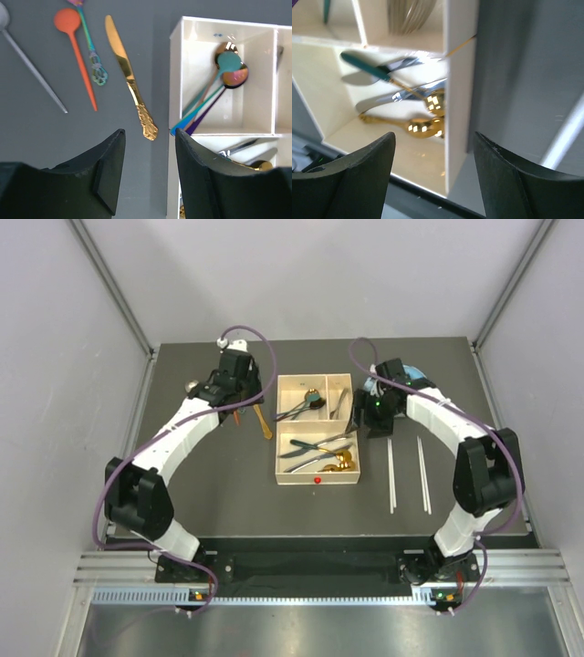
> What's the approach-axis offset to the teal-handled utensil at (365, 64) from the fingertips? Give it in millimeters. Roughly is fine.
About 122 millimeters, forward only.
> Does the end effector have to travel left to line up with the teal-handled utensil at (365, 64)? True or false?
true
